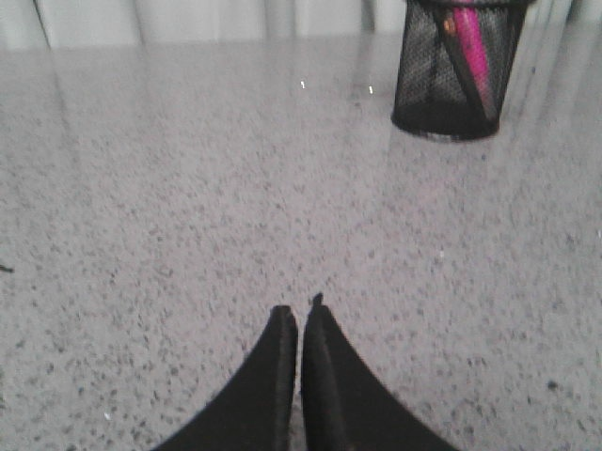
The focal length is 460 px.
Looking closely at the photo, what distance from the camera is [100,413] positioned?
152 mm

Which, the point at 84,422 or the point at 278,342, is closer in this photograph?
the point at 278,342

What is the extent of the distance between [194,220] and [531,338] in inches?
6.49

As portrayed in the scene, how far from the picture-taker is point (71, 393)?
0.158m

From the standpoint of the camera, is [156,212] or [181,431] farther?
[156,212]

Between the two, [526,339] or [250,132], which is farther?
[250,132]

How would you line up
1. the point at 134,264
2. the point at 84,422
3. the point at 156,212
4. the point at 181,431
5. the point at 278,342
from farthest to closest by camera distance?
the point at 156,212 → the point at 134,264 → the point at 84,422 → the point at 278,342 → the point at 181,431

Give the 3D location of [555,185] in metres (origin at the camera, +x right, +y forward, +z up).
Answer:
(0.152, 0.280, 0.013)

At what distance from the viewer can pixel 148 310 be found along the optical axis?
0.191 m

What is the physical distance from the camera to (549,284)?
0.673 feet

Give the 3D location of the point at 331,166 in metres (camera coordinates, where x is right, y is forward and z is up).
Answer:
(0.019, 0.298, 0.026)

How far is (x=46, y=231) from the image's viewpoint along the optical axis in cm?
23.7

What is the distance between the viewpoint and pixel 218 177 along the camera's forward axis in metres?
0.286

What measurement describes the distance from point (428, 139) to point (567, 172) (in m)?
0.090

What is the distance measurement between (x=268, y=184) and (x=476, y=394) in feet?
0.535

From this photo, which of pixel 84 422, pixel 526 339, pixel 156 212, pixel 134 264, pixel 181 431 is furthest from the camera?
pixel 156 212

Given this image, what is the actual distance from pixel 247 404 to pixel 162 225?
18.3 centimetres

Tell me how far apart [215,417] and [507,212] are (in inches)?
8.89

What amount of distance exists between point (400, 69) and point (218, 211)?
0.599 ft

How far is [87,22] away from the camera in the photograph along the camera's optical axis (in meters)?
0.546

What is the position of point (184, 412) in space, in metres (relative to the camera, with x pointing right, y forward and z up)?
(-0.038, 0.152, -0.067)

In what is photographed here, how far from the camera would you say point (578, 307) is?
0.633ft

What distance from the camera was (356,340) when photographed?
178mm
